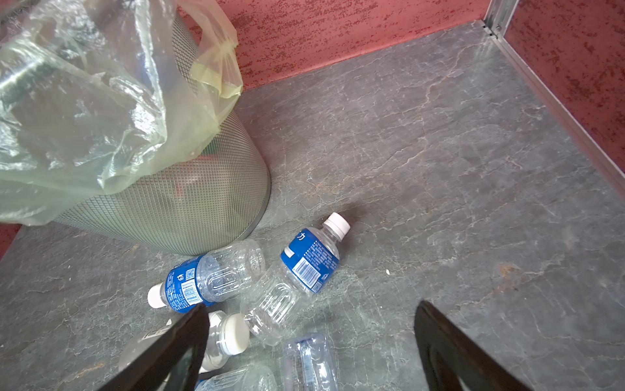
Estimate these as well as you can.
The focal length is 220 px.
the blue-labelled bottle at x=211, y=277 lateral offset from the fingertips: 0.122 m to the left
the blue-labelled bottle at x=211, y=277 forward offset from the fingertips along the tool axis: 0.144 m
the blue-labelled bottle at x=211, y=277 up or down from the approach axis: down
